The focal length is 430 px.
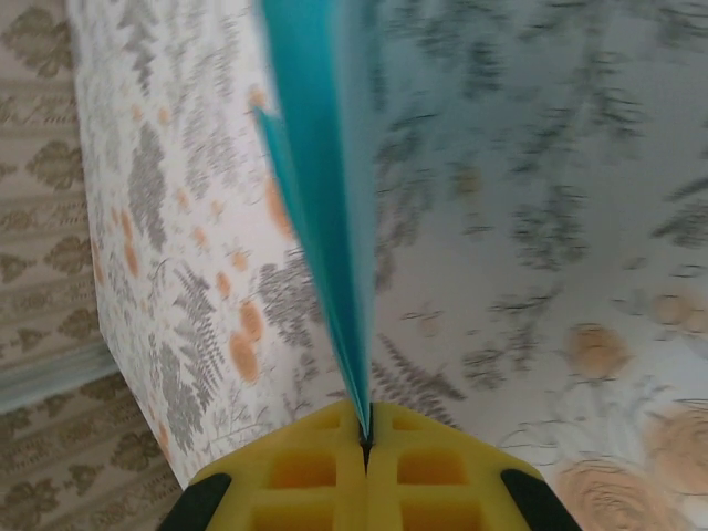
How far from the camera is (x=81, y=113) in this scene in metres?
0.482

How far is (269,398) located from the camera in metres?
0.311

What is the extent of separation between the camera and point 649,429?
0.129 m

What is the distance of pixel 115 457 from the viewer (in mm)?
636

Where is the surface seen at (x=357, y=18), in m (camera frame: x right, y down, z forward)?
(0.000, -0.099, 0.171)

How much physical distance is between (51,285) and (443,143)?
66.1 cm

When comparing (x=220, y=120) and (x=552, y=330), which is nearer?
(x=552, y=330)

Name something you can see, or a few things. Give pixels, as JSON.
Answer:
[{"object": "paper plane", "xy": [322, 188]}]

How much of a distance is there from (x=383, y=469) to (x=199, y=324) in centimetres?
34.1

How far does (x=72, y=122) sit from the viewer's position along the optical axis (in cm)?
50.0

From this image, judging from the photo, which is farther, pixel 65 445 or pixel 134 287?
pixel 65 445

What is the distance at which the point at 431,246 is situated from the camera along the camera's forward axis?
0.172 m

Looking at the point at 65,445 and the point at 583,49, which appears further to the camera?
the point at 65,445

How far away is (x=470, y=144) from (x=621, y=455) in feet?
0.371

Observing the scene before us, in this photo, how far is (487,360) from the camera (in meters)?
0.166

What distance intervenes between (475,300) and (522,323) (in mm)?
20

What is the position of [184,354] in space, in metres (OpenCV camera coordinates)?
(-0.173, 0.088, 0.427)

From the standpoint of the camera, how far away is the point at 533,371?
6.01 inches
